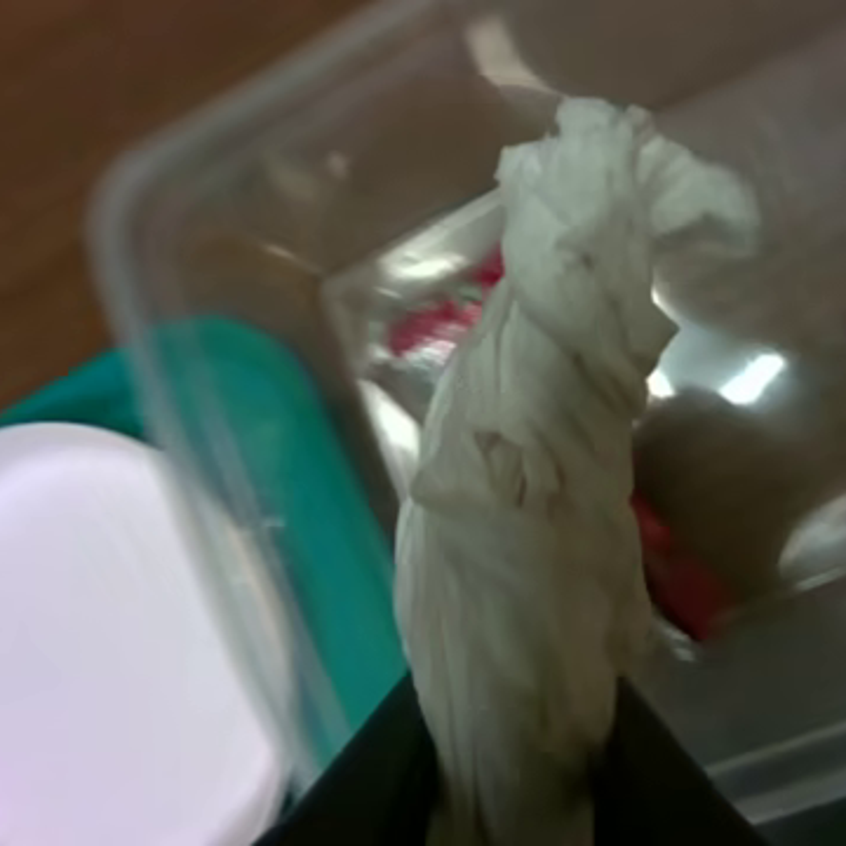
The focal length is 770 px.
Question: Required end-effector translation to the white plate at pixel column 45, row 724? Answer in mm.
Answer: 176 mm left, 151 mm down, 138 mm forward

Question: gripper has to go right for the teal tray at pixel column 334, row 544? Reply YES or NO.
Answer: NO

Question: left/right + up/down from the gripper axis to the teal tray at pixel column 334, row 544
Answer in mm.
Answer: 61 mm left, 75 mm down

